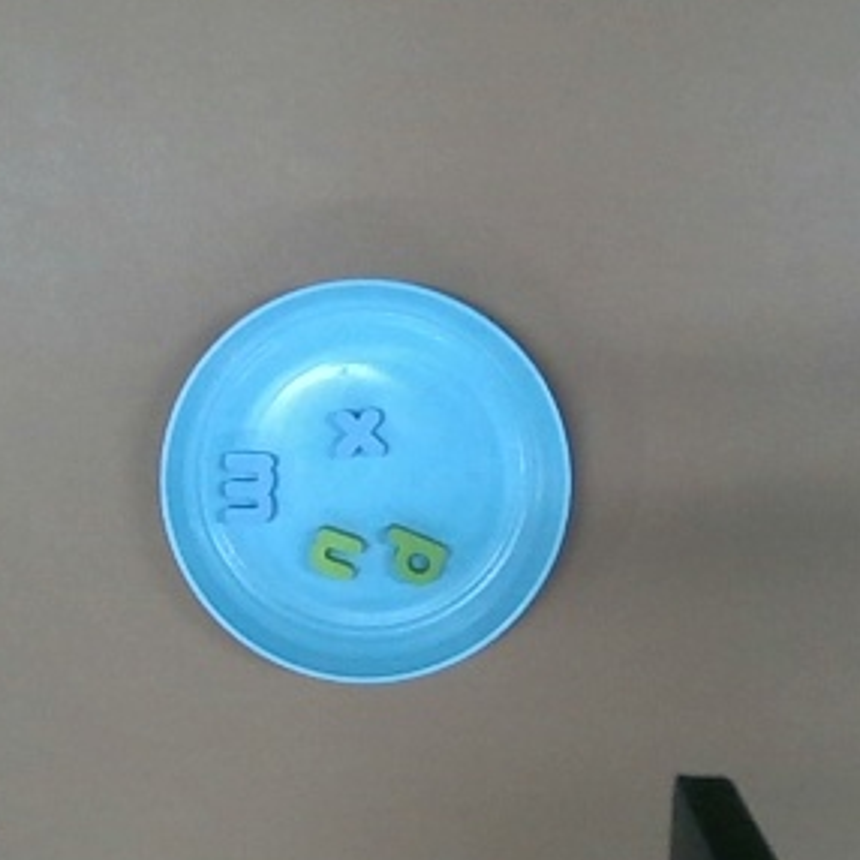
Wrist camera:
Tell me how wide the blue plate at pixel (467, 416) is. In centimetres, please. 20.0 centimeters
